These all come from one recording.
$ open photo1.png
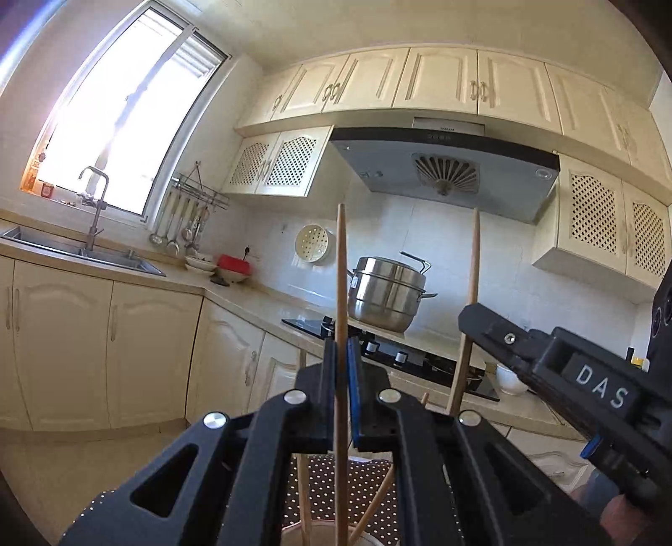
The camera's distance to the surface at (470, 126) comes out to 82 centimetres.
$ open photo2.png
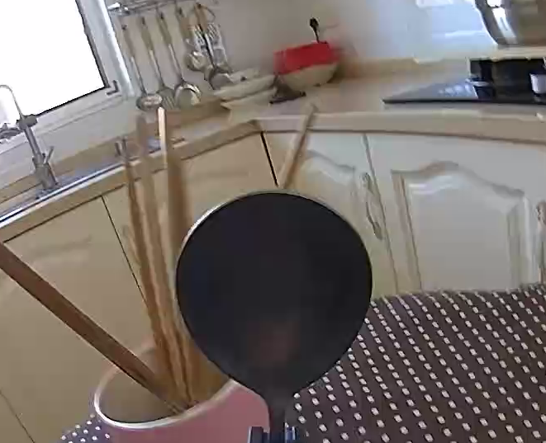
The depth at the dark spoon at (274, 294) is 11 centimetres.
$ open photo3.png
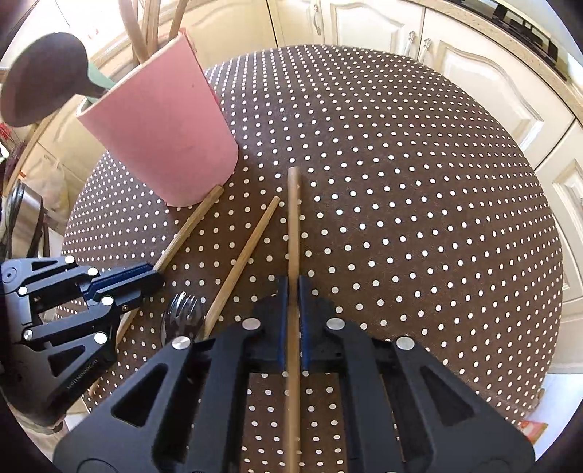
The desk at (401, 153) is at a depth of 15 centimetres.
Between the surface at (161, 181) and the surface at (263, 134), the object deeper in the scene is the surface at (263, 134).
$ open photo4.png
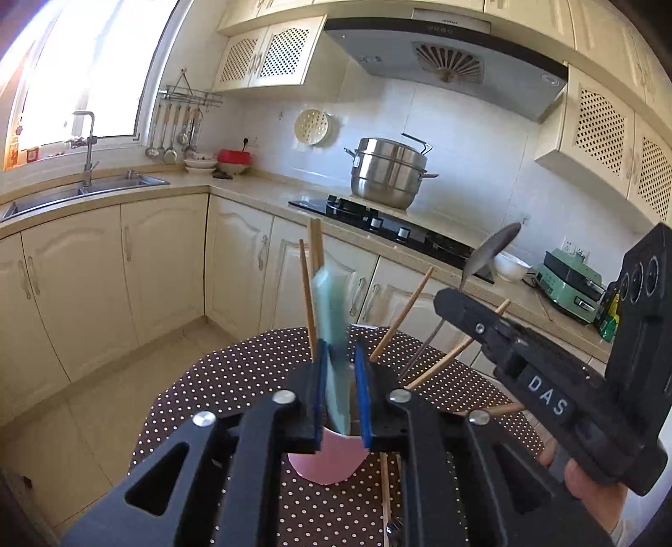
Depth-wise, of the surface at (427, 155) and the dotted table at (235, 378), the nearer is the dotted table at (235, 378).
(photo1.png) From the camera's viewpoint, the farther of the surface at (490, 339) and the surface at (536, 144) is the surface at (536, 144).
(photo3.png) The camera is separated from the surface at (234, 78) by 22 centimetres.
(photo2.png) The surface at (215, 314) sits 11 centimetres from the camera.
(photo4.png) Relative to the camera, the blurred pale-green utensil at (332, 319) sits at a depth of 11 centimetres.
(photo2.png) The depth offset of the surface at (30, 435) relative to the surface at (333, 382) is 74 centimetres.
